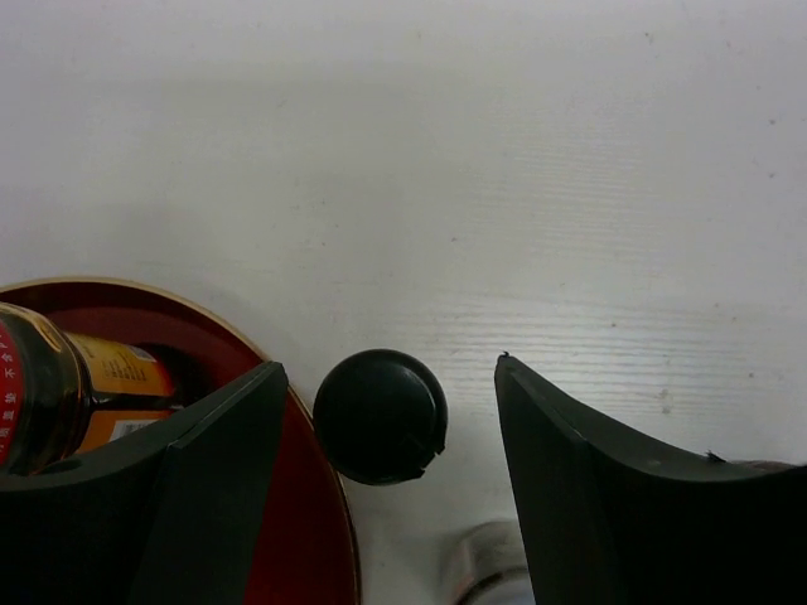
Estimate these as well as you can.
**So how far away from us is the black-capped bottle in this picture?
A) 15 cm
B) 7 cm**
A)

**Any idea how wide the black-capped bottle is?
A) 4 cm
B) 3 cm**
A)

